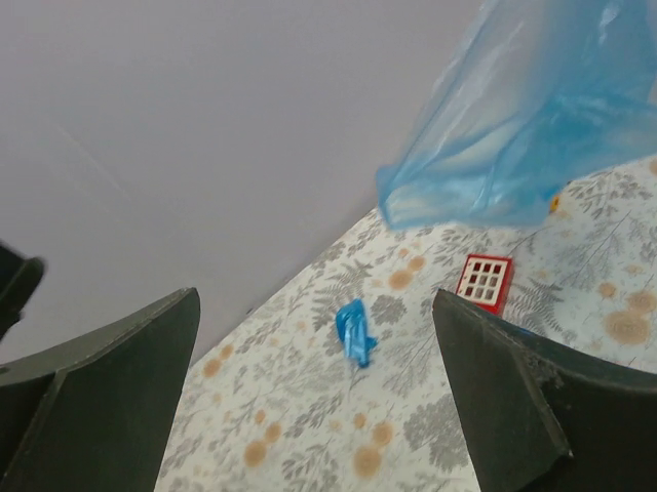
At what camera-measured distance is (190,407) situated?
724mm

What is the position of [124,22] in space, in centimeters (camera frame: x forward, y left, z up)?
(50.5, 24.9, 29.0)

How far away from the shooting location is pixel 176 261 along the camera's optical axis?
26.98 inches

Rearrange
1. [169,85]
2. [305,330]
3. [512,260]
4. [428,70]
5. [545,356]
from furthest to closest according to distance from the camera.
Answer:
[428,70], [305,330], [512,260], [169,85], [545,356]

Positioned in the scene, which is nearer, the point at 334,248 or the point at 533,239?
the point at 533,239

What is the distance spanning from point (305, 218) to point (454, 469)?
0.483 m

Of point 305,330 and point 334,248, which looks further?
point 334,248

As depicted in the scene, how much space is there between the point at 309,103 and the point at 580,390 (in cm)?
67.6

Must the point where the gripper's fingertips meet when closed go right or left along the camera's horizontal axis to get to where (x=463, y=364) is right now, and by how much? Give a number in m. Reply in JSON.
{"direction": "right", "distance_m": 0.044}

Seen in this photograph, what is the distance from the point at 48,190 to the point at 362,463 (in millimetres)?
562

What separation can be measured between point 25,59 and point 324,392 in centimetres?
59.1

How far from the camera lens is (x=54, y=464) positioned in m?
0.070

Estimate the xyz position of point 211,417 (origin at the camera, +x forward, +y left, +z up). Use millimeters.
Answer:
(688, 186, -289)

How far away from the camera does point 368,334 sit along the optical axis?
0.650m

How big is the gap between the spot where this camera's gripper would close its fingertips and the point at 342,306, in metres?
0.521

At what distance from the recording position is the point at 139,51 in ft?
1.729

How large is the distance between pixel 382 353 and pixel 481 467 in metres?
0.526

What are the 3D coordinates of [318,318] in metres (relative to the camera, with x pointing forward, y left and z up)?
(0.717, 0.003, -0.122)

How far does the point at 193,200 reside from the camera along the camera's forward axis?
65.3 cm

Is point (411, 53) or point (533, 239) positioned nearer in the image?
point (533, 239)

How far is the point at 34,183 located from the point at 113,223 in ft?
0.368

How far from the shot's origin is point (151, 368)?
10.8 cm

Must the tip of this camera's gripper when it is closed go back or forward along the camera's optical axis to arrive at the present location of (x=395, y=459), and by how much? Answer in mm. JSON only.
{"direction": "forward", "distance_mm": 366}

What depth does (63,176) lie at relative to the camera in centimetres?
54.5

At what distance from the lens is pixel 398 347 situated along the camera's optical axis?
612 mm

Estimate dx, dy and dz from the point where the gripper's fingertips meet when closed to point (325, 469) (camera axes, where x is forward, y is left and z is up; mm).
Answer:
(398, -9, -284)

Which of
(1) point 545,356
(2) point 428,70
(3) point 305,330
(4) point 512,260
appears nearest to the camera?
(1) point 545,356
